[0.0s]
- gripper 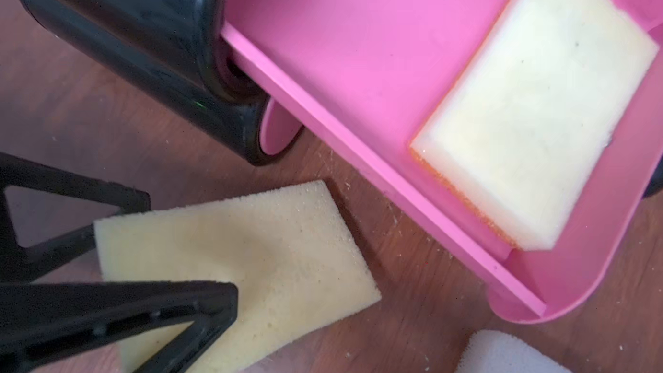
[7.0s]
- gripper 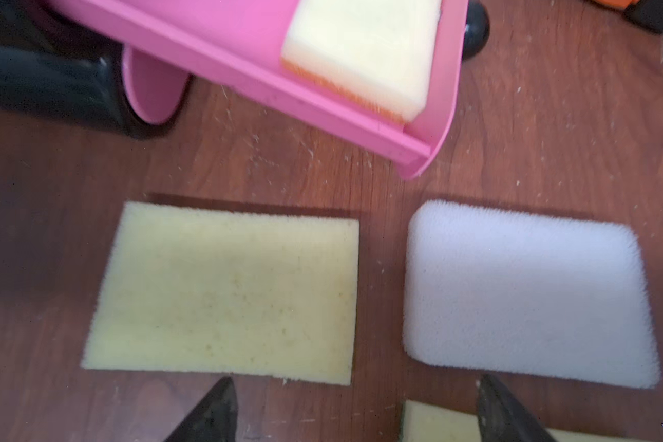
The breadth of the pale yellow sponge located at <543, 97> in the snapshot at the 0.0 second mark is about 0.071 meters.
